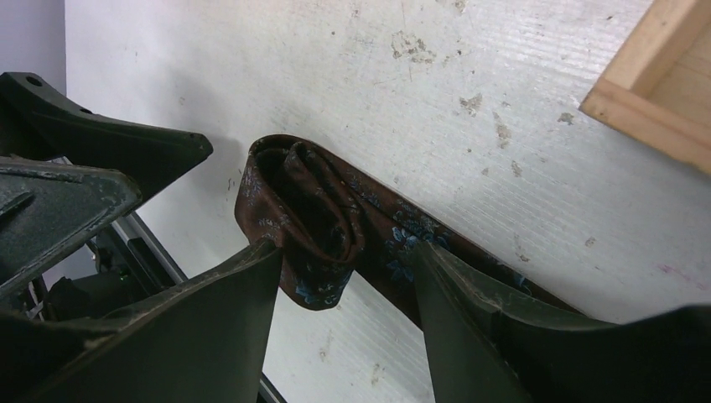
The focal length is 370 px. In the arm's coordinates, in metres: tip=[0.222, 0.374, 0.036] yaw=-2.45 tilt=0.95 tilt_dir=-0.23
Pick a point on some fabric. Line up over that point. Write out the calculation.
Fabric: at (344, 226)
Going straight down, the gripper lands at: (346, 245)
Gap right in the picture ~ -0.007 m
Gap up in the picture ~ 0.006 m
Picture right, in the arm's axes = (cos(yaw), sin(yaw)) = (cos(-2.45), sin(-2.45)) = (-0.770, -0.638)
Picture up, in the arm's axes = (-sin(yaw), cos(yaw)) = (0.638, -0.770)
Move = gap right * picture right + gap up * picture up = -0.007 * (-0.770, -0.638) + 0.006 * (0.638, -0.770) = (0.009, 0.000) m
Goal = tip + move = (0.222, 0.374) + (0.009, 0.000) = (0.231, 0.374) m
Length of the move = sqrt(0.009**2 + 0.000**2) = 0.009 m
Already lined up (within 0.02 m)? 0.009 < 0.02, so yes
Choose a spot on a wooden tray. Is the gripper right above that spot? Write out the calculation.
Wooden tray: at (672, 80)
Going straight down, the gripper lands at: (346, 245)
Gap right in the picture ~ 0.096 m
Gap up in the picture ~ 0.059 m
Picture right, in the arm's axes = (cos(yaw), sin(yaw)) = (cos(-2.45), sin(-2.45)) = (-0.770, -0.638)
Picture up, in the arm's axes = (-sin(yaw), cos(yaw)) = (0.638, -0.770)
Move = gap right * picture right + gap up * picture up = 0.096 * (-0.770, -0.638) + 0.059 * (0.638, -0.770) = (-0.036, -0.107) m
Goal = tip + move = (0.222, 0.374) + (-0.036, -0.107) = (0.186, 0.267) m
Length of the move = sqrt((-0.036)**2 + (-0.107)**2) = 0.113 m
Lined up (within 0.02 m)? 0.113 >= 0.02, so no
